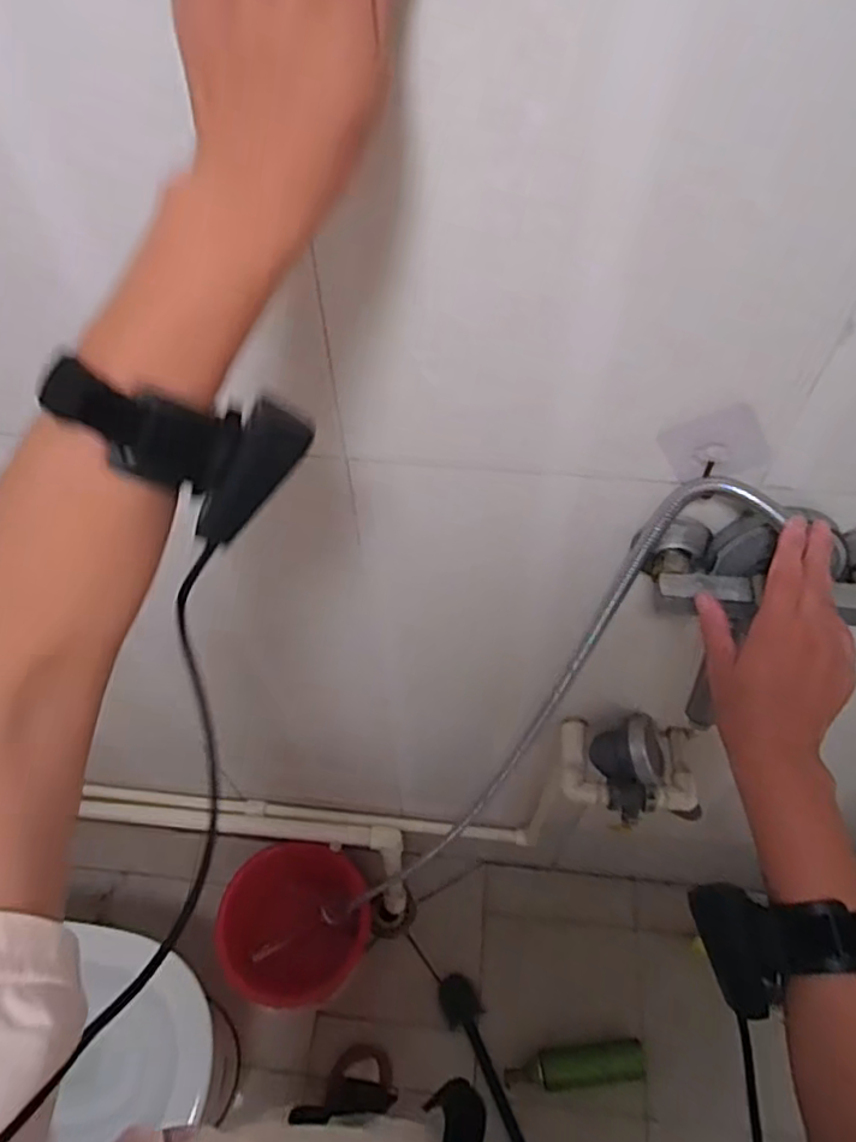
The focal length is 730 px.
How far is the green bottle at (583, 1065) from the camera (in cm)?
135.0
